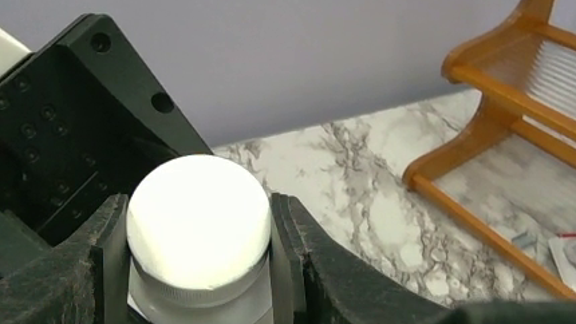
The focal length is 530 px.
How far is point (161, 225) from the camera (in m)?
0.136
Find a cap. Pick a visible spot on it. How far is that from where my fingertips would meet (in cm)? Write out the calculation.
Where the fingertips would meet: at (203, 205), depth ~ 14.9 cm
Cap: at (198, 216), depth ~ 13.8 cm
Ahead = object depth - fingertip depth = 13.8 - 14.9 = -1.1 cm
Right of the fingertips ~ -0.1 cm
Down from the fingertips ~ 0.1 cm
Distance = sqrt(ahead**2 + right**2 + down**2) = sqrt((-1.1)**2 + (-0.1)**2 + 0.1**2) = 1.1 cm
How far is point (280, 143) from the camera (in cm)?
72.9
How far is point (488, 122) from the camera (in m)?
0.630
